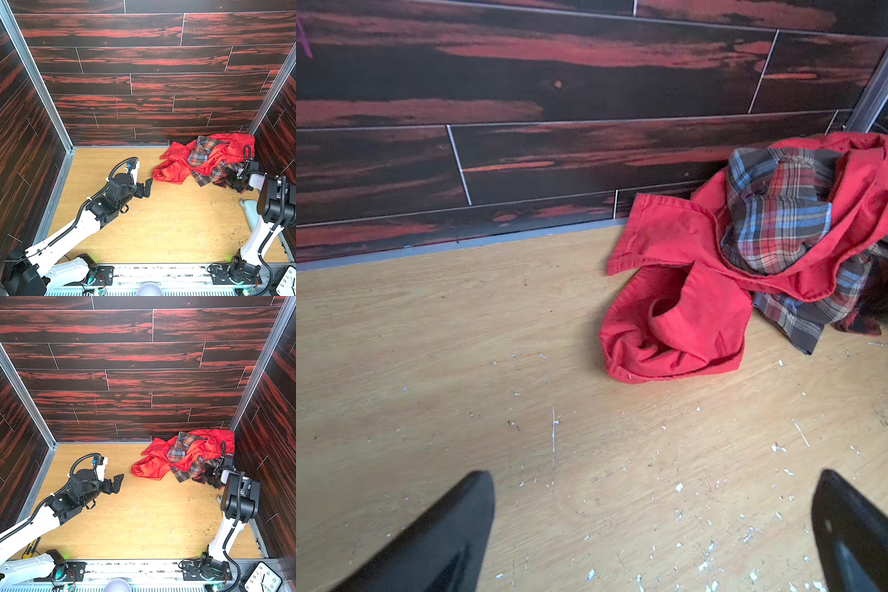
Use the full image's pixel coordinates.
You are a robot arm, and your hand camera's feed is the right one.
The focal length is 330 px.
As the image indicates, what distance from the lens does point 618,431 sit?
35.1 centimetres

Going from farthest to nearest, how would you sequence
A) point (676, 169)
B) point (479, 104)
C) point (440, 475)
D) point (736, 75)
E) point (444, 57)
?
point (676, 169) → point (736, 75) → point (479, 104) → point (444, 57) → point (440, 475)

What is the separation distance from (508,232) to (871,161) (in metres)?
0.506

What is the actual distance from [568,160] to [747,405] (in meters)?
0.385

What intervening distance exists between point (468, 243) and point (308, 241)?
0.581ft

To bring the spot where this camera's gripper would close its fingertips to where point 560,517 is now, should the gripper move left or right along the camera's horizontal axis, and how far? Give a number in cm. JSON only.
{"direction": "left", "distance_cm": 4.0}

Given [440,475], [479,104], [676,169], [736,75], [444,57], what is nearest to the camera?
[440,475]

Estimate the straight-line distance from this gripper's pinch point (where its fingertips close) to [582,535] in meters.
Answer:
0.250

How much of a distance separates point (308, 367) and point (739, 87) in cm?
63.1

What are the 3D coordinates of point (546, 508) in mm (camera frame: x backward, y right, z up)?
(-308, -38, -180)

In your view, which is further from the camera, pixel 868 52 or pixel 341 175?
pixel 868 52

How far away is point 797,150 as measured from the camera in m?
0.426

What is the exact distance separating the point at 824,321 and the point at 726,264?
161 mm

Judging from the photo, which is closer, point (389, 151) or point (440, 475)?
point (440, 475)

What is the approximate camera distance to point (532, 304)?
45.5cm

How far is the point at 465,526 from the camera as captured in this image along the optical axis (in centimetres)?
8.7

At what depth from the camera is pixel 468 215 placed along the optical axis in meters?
0.499

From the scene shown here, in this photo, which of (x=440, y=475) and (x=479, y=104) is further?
(x=479, y=104)

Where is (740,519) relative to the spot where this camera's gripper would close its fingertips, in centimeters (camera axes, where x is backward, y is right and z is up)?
(-20.7, 13.0, -15.1)

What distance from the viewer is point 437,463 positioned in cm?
33.2

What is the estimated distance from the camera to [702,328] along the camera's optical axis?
36.5 cm

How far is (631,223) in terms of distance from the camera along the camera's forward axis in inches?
20.17

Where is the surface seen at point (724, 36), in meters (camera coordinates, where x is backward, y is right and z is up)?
(-0.412, 0.174, 0.317)

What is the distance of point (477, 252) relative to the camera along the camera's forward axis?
1.677ft

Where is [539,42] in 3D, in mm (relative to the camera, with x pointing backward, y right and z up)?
(-371, -53, 256)

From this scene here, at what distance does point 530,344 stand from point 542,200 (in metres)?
0.213

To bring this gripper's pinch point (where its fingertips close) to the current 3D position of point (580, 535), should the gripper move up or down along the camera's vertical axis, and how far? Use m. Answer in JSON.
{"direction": "down", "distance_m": 0.146}
